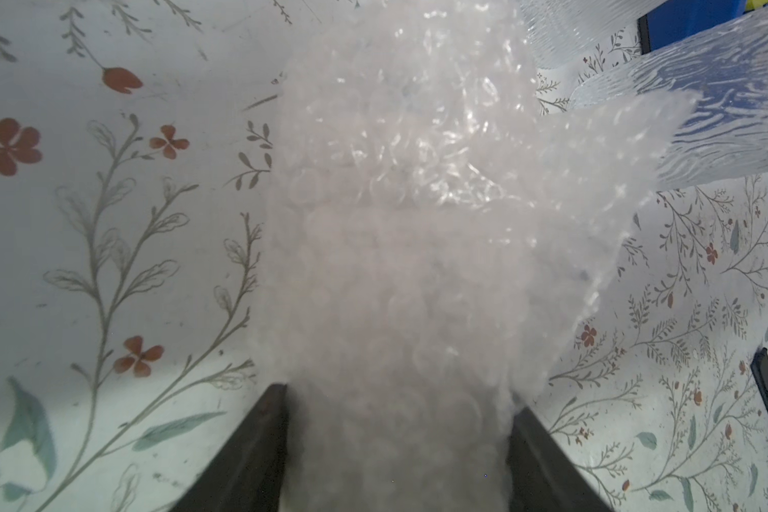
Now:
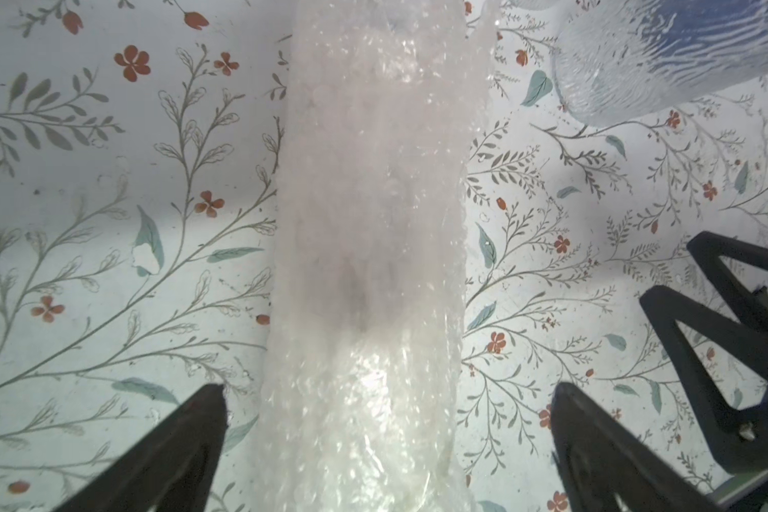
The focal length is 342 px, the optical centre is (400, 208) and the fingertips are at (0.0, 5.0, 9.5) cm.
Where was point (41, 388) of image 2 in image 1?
out of view
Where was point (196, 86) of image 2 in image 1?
[120, 177]
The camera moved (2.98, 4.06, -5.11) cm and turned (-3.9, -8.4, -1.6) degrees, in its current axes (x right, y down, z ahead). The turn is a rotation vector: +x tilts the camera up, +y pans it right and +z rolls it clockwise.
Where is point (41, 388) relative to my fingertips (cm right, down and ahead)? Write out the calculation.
Same point in image 1: out of view, so can't triangulate
Depth by eye ~ 16.7 cm
Right of the camera ~ -17.6 cm
Down from the camera ~ 8.3 cm
Offset = (right, down, depth) - fingertips = (-17.6, 8.3, 16.7) - (0.0, 5.0, 9.5) = (-17.6, 3.3, 7.2) cm
Between the fingers? no
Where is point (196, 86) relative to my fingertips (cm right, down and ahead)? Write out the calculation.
Same point in image 1: (120, 177)
Lens distortion: small, but non-square pixels can throw off triangulation
Depth by eye ~ 18.8 cm
Right of the camera ~ -11.2 cm
Down from the camera ~ -6.2 cm
Offset = (right, down, depth) - fingertips = (-11.2, -6.2, 18.8) - (0.0, 5.0, 9.5) = (-11.2, -11.2, 9.3) cm
Between the fingers? no
